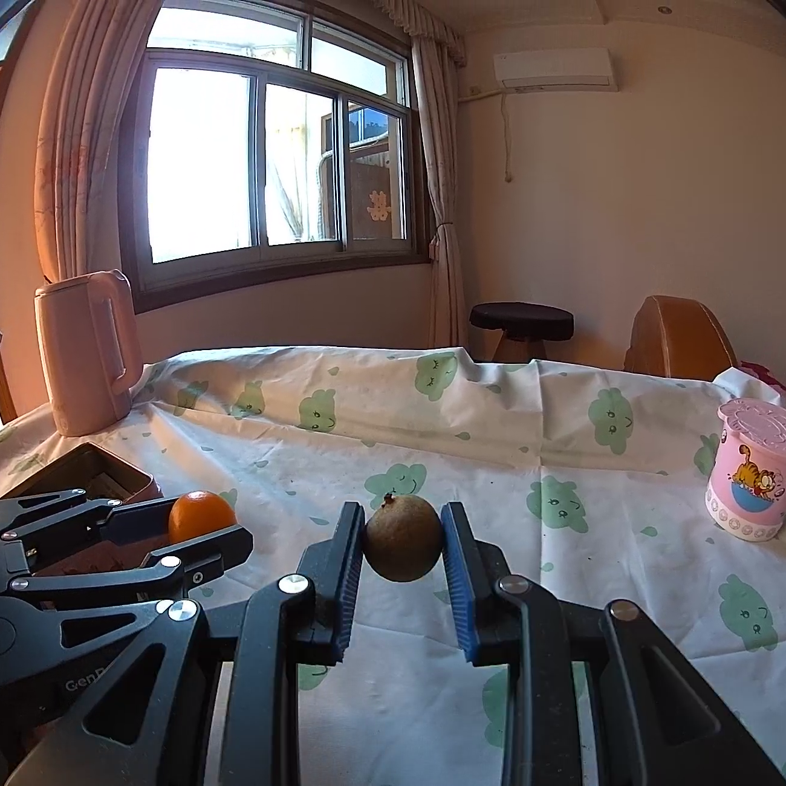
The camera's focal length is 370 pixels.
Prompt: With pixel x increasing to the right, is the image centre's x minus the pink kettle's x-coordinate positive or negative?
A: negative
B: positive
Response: B

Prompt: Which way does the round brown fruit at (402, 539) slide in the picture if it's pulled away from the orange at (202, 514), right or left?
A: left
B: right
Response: B

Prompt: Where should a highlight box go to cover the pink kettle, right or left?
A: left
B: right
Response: A

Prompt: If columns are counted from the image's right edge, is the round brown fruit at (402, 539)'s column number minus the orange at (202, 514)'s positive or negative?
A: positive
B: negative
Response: B

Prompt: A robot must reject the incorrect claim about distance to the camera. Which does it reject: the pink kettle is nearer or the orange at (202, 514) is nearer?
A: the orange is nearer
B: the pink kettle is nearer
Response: B

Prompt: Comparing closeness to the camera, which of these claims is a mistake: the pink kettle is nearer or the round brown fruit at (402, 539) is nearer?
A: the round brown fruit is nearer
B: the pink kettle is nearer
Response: B

